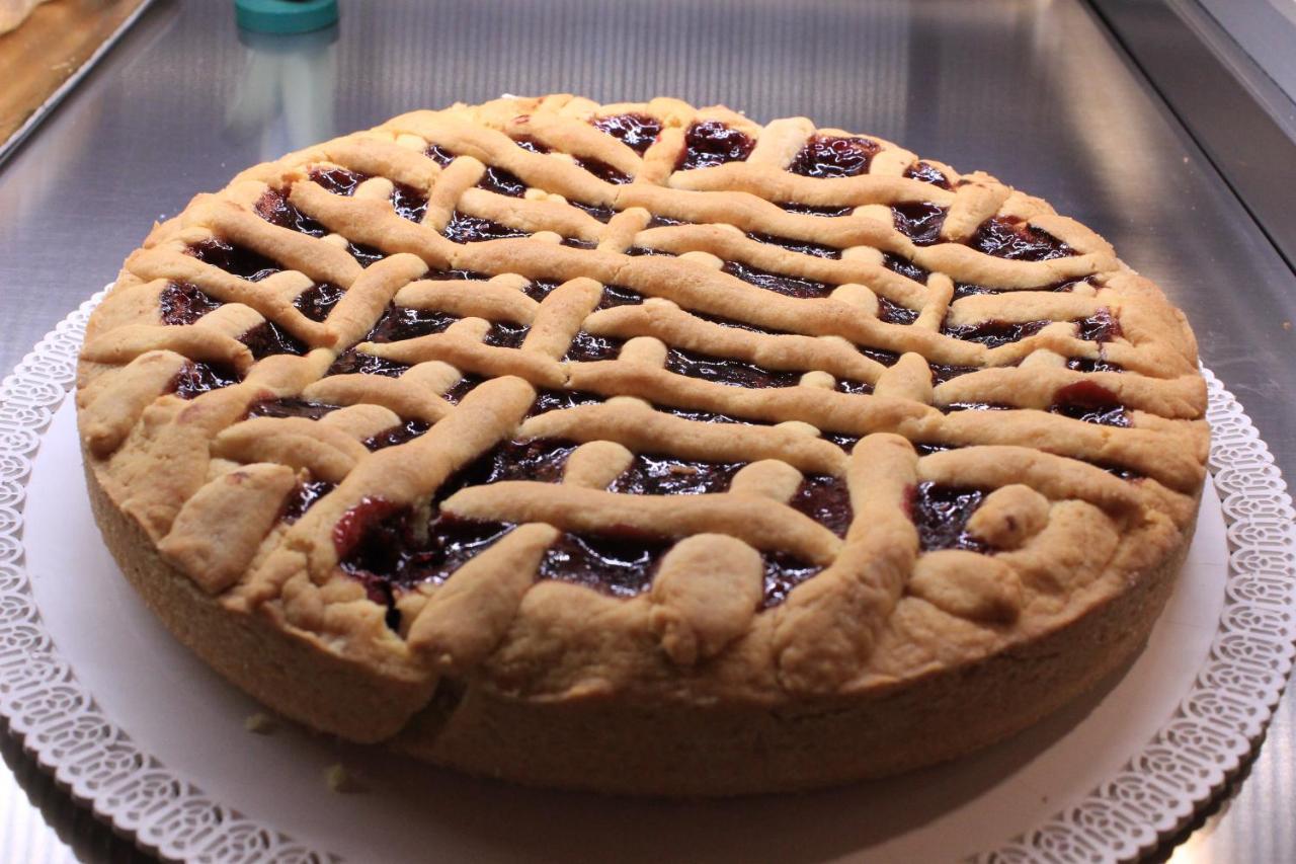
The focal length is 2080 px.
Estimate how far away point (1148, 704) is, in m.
0.509
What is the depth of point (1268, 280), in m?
0.716
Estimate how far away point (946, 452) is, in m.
0.514
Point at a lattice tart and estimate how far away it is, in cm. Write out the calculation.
Pixel: (644, 447)
Opposite edges: (77, 400), (1197, 477)
Span in the image = √((1197 - 77)² + (477 - 400)²) = 1123 px
Physical span ≈ 27.5 cm
Depth = focal length · physical span / span in the image = 2080 · 27.5 / 1123 = 50.9 cm
